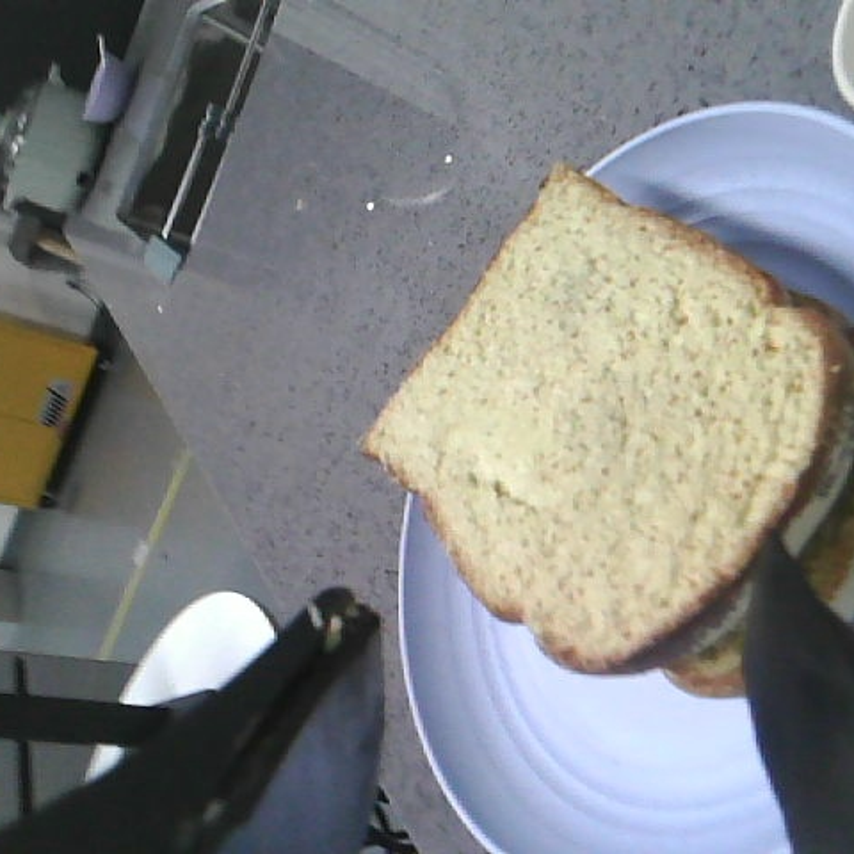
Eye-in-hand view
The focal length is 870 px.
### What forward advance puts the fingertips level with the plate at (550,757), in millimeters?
120 mm

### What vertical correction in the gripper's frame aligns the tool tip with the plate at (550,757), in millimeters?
down: 127 mm

